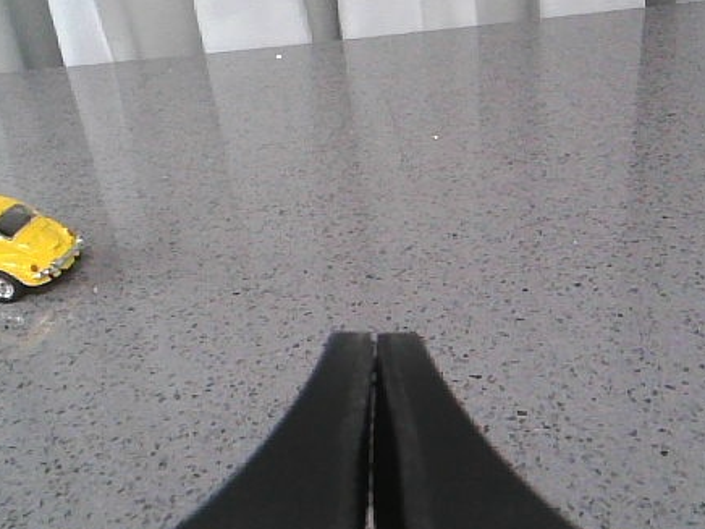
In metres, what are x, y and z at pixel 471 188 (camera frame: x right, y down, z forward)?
(0.064, -0.041, 0.425)

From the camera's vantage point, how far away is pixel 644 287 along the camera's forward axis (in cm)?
32.4

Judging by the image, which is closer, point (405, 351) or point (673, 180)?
point (405, 351)

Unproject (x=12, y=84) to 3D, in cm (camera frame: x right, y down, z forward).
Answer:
(-31.0, -16.4, 72.8)

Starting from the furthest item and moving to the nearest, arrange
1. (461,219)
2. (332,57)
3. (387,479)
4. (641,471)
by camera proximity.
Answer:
(332,57), (461,219), (641,471), (387,479)

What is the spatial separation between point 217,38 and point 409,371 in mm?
709

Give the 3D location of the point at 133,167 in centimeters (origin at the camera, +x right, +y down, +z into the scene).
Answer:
(-14.0, -6.2, 51.2)

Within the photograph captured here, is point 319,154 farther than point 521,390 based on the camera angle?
Yes

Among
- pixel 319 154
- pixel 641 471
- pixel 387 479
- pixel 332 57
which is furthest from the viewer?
pixel 332 57

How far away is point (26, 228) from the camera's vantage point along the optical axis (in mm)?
379

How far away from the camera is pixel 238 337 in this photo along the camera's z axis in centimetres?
32.9

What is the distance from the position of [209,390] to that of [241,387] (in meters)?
0.012

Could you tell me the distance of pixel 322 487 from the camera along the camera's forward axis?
7.6 centimetres

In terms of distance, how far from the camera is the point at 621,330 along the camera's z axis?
0.988 feet

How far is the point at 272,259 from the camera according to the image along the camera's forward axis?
38.3 cm

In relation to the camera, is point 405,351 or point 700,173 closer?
point 405,351

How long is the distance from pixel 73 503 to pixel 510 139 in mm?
321

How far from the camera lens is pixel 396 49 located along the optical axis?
0.683m

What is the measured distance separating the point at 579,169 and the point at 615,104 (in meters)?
0.107

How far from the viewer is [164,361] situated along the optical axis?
321 mm

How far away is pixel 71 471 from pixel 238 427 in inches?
2.18

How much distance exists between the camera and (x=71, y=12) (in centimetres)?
75.3

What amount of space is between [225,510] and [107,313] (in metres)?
0.304
